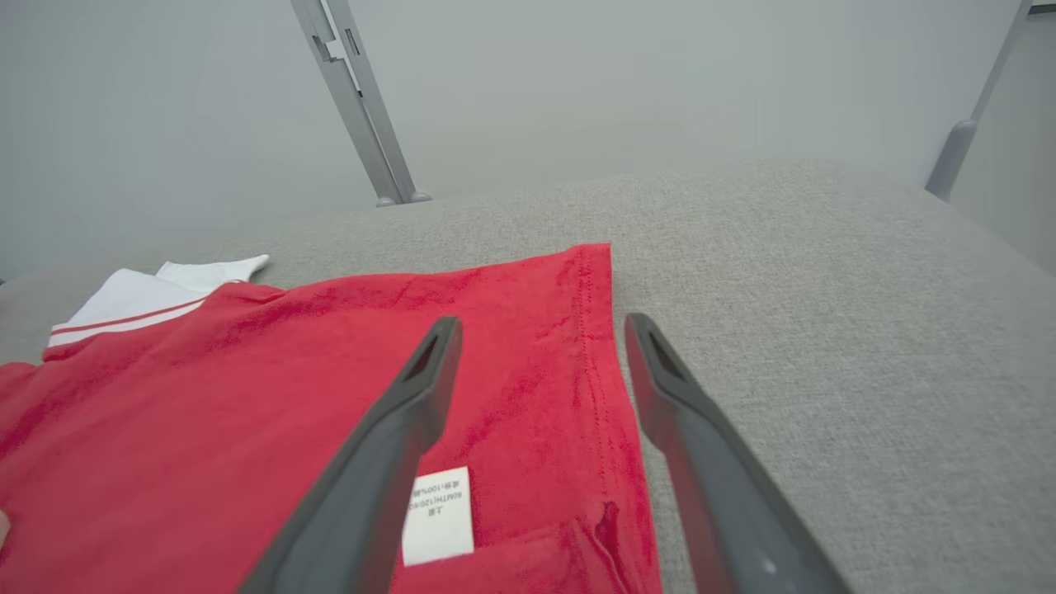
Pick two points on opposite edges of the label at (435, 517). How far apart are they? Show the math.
Actual size ≈ 3.1 cm
Opposite edges: (432, 474), (438, 559)
Size in the image = sqrt((438 - 432)^2 + (559 - 474)^2) = 85 px
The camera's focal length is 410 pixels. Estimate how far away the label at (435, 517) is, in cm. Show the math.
Distance from the camera = focal length * actual size / size in the image = 410 * 3.1 / 85 = 15.0 cm
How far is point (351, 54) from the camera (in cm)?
59.8
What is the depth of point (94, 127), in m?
0.664
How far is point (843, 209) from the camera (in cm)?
28.8
